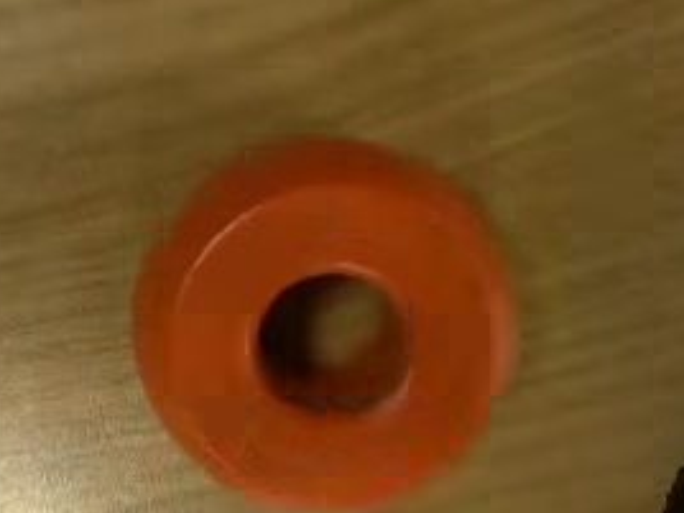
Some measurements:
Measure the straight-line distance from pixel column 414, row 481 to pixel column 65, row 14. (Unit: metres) Straight line: 0.068 m.
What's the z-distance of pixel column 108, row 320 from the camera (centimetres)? Estimated at 12.5 cm.
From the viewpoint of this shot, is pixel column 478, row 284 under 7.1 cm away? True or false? False.
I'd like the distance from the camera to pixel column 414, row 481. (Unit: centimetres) 11.5 cm or so.
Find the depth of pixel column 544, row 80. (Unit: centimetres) Somewhere near 12.7 cm.
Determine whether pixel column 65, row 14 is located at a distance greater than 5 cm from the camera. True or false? True.
